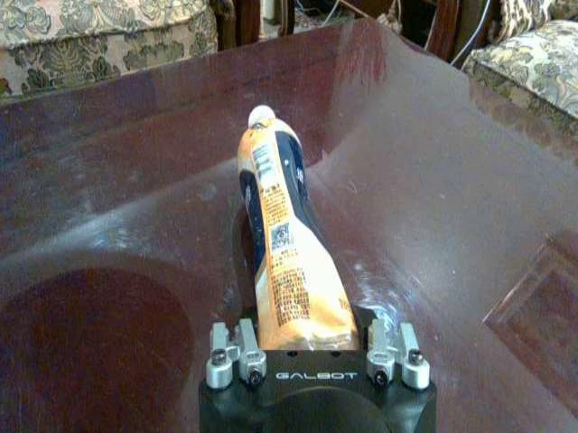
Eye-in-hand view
Estimate how far from the lens the point at x=507, y=26 is. Answer: 86.9 centimeters.
camera to the point at x=325, y=225 distance pls Answer: 29.1 centimeters.
Tell me the distance from the viewpoint to the point at x=519, y=57. Answer: 82.5 centimeters.
Give me the depth of the point at x=347, y=279. Answer: 25.7 centimeters.
How far apart are the point at x=477, y=37 and the point at x=109, y=32 in real space, point to point? Answer: 101.0 centimeters.
Okay, the point at x=509, y=21 versus the point at x=109, y=32: which one's closer to the camera? Answer: The point at x=109, y=32.
